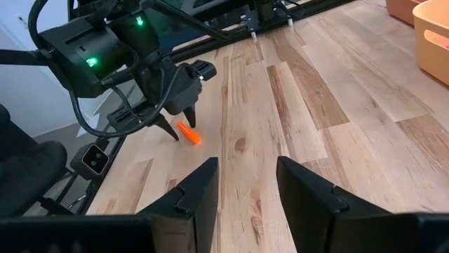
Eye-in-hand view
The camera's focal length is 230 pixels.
lateral offset of the yellow bin located at x=431, y=13 from the gripper fingers?
Looks like 0.267 m right.
From the gripper's perspective, how far above or below its aim is the yellow bin located at x=431, y=13?
Jog 0.092 m up.
how far forward along the approach axis is the yellow bin located at x=431, y=13 relative to the finger tips
Still 0.250 m.
